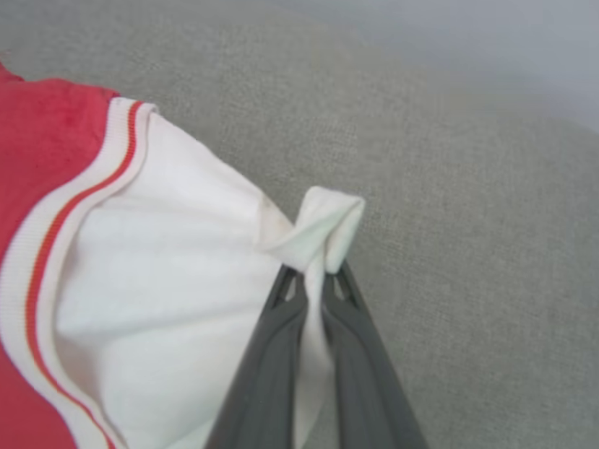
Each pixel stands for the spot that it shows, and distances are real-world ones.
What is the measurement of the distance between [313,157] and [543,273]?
0.160 meters

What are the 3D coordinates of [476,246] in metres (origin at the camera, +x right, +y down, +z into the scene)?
(0.108, 0.013, 0.210)

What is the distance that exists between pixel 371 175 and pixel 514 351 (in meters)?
0.131

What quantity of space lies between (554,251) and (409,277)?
0.344 ft

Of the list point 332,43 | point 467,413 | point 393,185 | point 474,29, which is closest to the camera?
point 467,413

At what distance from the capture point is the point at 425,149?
22.9 centimetres

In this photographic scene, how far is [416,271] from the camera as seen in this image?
19.9cm

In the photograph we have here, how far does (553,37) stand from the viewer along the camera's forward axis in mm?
352

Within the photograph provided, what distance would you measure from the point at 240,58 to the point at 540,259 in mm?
232

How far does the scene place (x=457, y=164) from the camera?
229 mm

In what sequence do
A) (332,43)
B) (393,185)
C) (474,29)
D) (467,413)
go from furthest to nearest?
(474,29) > (332,43) > (393,185) > (467,413)

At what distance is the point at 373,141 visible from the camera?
22.5 centimetres

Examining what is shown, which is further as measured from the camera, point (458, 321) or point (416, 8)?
point (416, 8)

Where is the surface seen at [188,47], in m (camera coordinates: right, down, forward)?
(-0.072, -0.115, 0.232)

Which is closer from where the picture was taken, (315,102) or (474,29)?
(315,102)

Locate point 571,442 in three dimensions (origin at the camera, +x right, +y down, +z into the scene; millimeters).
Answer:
(151, 122, 181)

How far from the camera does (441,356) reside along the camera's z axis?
18.5 centimetres

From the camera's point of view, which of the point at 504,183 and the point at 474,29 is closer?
the point at 504,183

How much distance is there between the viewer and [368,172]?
0.708ft

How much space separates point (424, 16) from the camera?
386mm

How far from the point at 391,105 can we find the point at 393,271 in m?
0.116

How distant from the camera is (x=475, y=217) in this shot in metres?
0.217

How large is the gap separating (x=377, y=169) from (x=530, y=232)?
4.25 inches
